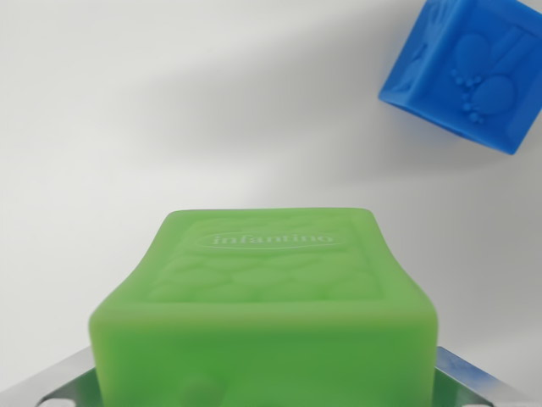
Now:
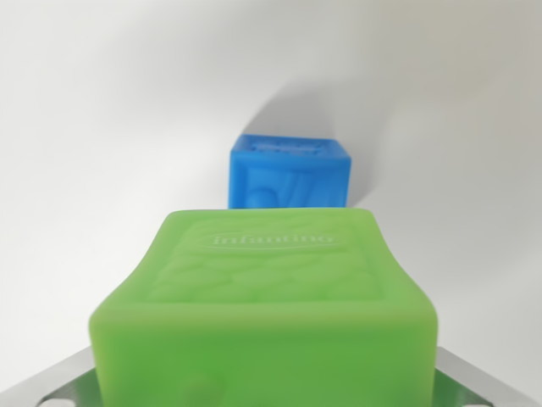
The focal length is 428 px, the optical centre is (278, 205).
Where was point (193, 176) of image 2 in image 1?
[361, 28]
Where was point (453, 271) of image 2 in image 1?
out of view
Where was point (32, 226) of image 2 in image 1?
[166, 17]
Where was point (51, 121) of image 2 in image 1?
out of view
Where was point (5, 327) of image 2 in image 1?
[81, 123]
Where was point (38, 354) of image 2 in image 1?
[105, 167]
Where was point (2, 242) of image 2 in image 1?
[124, 23]
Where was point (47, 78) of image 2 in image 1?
out of view
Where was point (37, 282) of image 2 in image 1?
[142, 84]
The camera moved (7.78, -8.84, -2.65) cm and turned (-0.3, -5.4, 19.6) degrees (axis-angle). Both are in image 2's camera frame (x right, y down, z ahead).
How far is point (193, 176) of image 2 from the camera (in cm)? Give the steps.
Match in image 1: (361, 28)
Lens distortion: small
Corrected for the turn = (361, 28) rotated by (0.3, 5.4, -19.6) degrees = (337, -2)
Disparity in y = -2 − 176 = -178 px
Pixels from centre = -2 − 205 = -207 px
Depth = (focal length × move down − pixels from centre × move ahead) ÷ disparity = (428 × (-8.84) − (-207) × (-2.65)) ÷ (-178) = (-3783.52 − 548.55) ÷ (-178) = -4332.07 ÷ (-178) = 24.3 cm
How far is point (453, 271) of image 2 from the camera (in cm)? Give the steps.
Match in image 1: out of view, so can't triangulate
Depth by eye ≈ 25.9 cm
